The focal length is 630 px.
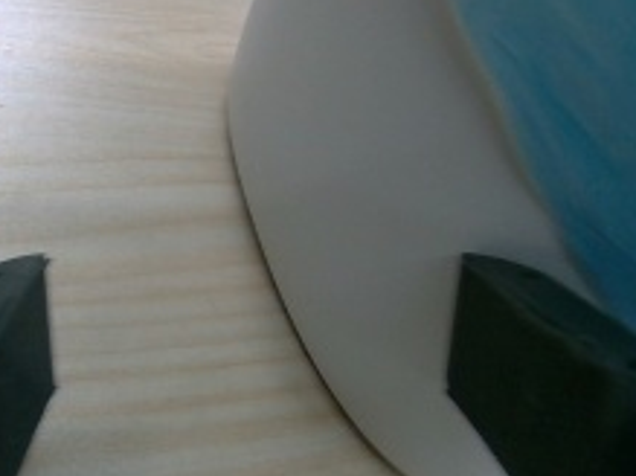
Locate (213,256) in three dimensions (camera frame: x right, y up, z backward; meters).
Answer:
(-0.028, -0.005, -0.167)

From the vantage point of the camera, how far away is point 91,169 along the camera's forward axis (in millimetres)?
166

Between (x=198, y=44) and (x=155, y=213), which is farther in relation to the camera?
(x=198, y=44)

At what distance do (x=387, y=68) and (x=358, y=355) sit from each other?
0.206ft

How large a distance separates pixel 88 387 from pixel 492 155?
0.300ft

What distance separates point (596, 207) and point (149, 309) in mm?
95

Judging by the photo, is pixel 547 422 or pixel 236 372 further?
pixel 236 372

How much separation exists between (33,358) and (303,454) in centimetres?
7.6

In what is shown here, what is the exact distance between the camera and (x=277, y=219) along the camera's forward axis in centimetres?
16.1

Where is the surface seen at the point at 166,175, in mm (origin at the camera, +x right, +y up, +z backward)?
(-43, 18, -177)

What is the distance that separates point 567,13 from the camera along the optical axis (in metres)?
0.096

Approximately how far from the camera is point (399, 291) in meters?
0.118

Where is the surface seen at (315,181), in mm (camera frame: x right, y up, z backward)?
(-1, 13, -146)

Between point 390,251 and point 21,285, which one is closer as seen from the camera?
point 21,285

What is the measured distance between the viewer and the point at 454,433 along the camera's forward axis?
121 mm

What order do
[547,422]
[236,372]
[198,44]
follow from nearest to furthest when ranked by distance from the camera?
[547,422] < [236,372] < [198,44]

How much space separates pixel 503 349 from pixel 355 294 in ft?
0.182

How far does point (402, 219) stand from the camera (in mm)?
111

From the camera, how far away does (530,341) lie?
85 mm

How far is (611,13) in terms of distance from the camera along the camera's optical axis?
0.303 ft

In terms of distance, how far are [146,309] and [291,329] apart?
38 millimetres

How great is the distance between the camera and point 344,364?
0.149 metres

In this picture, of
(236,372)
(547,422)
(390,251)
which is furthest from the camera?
(236,372)
